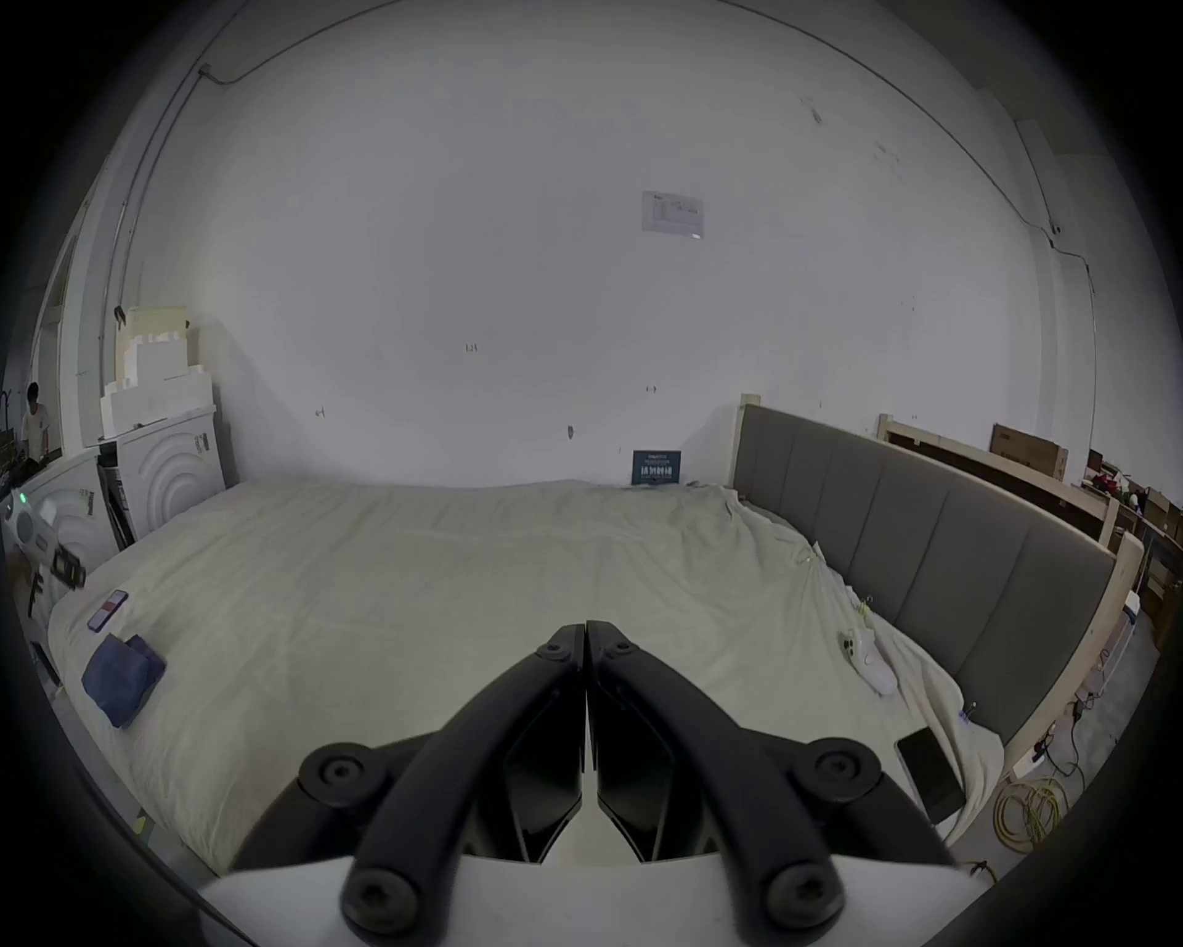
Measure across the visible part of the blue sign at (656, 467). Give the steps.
Physical size: about 17.5 cm
Opposite edges: (632, 467), (679, 467)
Size in pixels = 679 - 632 = 47 px
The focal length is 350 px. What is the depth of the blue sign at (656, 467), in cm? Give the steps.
Depth = focal length * physical size / size in pixels = 350 * 17.5 / 47 = 130.3 cm
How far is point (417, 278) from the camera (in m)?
0.969
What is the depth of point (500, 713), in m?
0.059
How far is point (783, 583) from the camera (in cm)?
59.5
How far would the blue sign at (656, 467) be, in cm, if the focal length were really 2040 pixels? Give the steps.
Depth = focal length * physical size / size in pixels = 2040 * 17.5 / 47 = 759.6 cm
